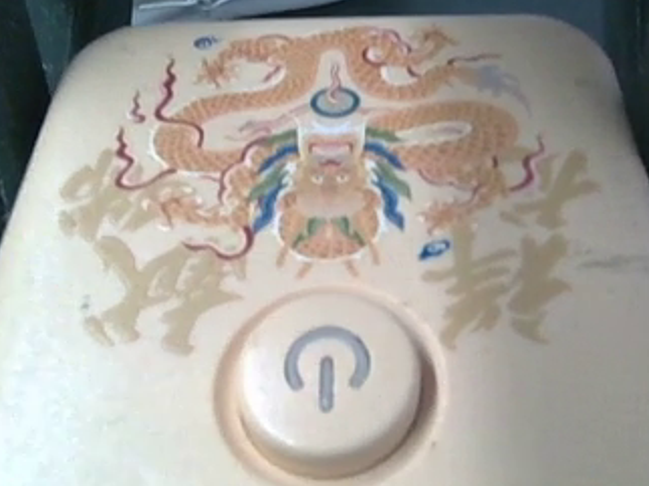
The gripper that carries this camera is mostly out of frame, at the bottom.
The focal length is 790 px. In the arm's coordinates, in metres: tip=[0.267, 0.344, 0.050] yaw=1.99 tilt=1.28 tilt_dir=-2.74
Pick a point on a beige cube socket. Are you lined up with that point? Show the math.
Beige cube socket: pixel (329, 388)
Spot straight below the gripper: (427, 464)
Error right in the image: about -0.010 m
Error up in the image: about -0.018 m, after correcting for the viewing angle (in raw pixels, the point is above the landing spot)
Image right, in the arm's axes = (cos(yaw), sin(yaw)) = (cos(1.99), sin(1.99)) = (-0.407, 0.913)
Image up, in the arm's axes = (-sin(yaw), cos(yaw)) = (-0.913, -0.407)
Move = error right * image right + error up * image up = -0.010 * (-0.407, 0.913) + (-0.018) * (-0.913, -0.407) = (0.021, -0.002) m
Goal = tip + move = (0.267, 0.344) + (0.021, -0.002) = (0.288, 0.342) m
Length of the move = sqrt(0.021^2 + (-0.002)^2) = 0.021 m
Lined up (within 0.02 m)? 0.021 >= 0.02, so no
